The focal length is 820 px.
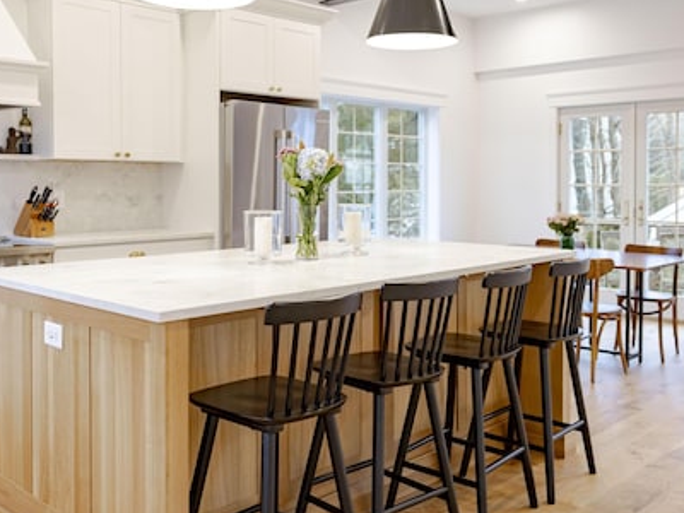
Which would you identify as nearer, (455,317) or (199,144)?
(455,317)

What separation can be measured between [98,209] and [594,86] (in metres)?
4.75

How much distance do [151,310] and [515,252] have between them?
6.89ft

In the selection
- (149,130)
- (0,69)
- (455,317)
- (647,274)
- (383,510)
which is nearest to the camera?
(383,510)

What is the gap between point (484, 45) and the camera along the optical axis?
8.32 meters

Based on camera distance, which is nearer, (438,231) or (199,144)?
(199,144)

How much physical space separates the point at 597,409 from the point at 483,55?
4.83 meters

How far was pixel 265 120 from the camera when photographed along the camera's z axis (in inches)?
214

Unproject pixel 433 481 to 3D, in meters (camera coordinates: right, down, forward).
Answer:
(0.39, 0.95, 3.43)

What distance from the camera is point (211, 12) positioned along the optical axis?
5.21 m

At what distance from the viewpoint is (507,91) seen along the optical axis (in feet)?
27.3

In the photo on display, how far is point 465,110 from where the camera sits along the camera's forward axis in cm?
838

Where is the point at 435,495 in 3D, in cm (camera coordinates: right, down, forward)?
(31, 79, 271)

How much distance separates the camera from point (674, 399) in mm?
4700

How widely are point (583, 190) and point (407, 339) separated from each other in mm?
5186

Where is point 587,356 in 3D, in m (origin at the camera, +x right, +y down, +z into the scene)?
(1.80, 0.73, 5.97)

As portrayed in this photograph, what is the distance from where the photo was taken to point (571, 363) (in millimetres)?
3500

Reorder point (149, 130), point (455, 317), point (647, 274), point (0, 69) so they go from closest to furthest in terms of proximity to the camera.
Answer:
point (455, 317), point (0, 69), point (149, 130), point (647, 274)

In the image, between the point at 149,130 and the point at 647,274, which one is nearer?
the point at 149,130

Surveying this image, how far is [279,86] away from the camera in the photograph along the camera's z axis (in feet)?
18.7

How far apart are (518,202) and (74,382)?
6464 mm

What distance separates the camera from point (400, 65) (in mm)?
7516

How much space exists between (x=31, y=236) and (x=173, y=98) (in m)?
1.29
